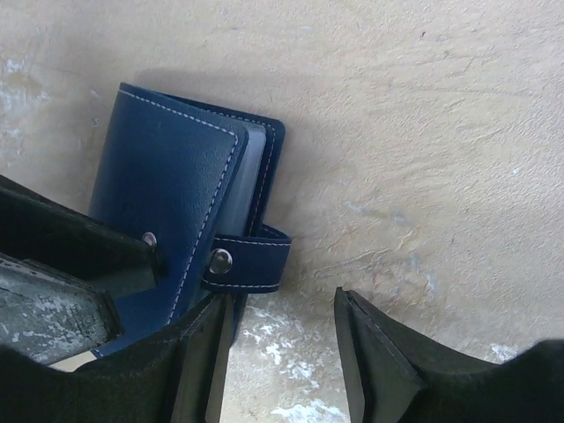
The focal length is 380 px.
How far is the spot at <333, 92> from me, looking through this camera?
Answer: 6.1 in
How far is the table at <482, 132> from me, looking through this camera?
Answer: 5.6 in
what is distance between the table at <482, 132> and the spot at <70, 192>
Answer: 7.4 in
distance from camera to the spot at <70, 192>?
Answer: 7.5 in
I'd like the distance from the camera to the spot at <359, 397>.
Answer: 3.9 in
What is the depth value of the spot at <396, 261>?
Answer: 6.0 in
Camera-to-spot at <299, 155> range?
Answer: 6.3 in
